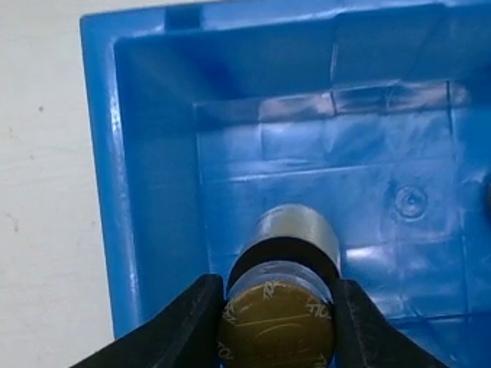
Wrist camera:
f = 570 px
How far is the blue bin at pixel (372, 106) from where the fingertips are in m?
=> roughly 0.174 m
